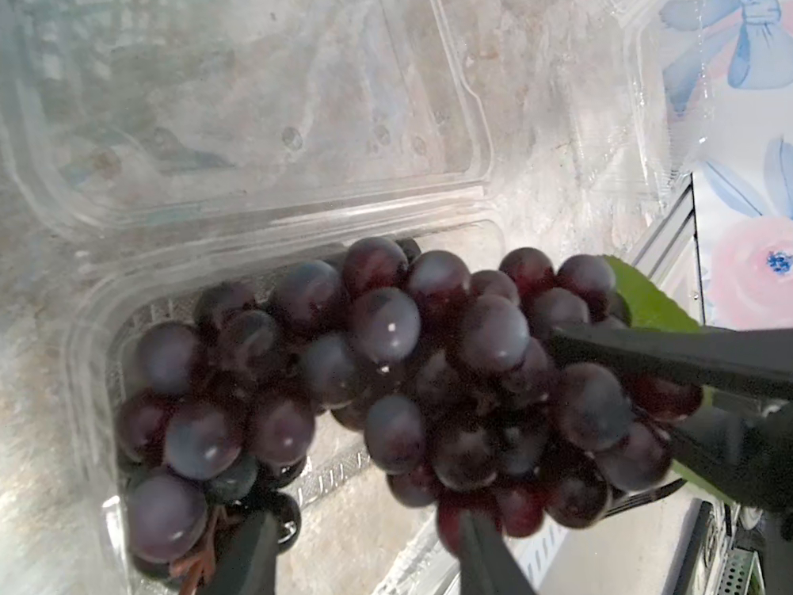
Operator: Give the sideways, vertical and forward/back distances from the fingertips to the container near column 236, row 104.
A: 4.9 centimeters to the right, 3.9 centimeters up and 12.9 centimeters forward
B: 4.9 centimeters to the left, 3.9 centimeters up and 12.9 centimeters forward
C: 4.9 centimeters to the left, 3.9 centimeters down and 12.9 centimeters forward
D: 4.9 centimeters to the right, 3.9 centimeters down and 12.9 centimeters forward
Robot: B
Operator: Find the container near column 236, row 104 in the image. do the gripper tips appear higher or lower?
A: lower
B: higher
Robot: A
